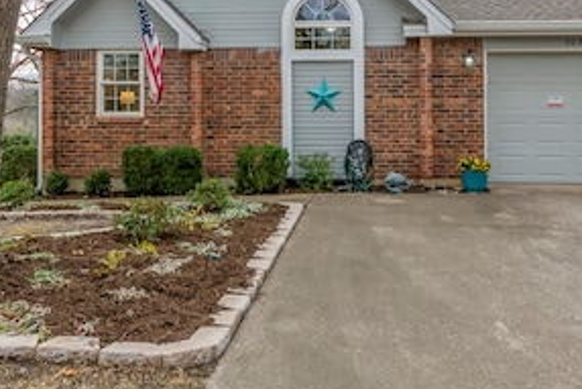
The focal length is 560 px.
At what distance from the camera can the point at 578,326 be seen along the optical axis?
12.5 feet

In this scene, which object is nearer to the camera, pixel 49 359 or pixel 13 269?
pixel 49 359

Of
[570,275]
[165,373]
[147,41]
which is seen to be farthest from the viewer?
[147,41]

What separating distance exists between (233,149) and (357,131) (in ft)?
7.31

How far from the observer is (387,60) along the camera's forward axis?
9.47m

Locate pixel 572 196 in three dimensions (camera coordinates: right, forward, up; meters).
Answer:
(4.43, 8.54, -0.01)

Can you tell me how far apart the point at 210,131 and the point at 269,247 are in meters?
4.80

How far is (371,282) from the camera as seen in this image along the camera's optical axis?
4824 millimetres

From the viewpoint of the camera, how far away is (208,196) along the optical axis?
288 inches

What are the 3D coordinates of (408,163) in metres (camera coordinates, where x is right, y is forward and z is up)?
(2.07, 9.69, 0.57)

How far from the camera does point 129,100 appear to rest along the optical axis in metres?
10.1

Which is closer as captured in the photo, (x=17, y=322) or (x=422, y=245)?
(x=17, y=322)

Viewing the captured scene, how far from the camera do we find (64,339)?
3.48 metres

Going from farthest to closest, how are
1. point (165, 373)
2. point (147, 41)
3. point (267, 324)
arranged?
point (147, 41)
point (267, 324)
point (165, 373)

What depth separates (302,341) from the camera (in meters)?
3.68

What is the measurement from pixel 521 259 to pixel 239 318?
9.80 feet

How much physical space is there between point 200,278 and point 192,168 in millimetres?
5067

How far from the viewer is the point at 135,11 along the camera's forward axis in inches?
382

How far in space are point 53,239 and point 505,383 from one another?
175 inches

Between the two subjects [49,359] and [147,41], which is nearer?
[49,359]

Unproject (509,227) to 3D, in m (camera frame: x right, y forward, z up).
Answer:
(2.67, 6.71, -0.37)

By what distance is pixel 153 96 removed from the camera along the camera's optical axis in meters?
9.97

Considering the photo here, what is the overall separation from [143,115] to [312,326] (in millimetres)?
7148
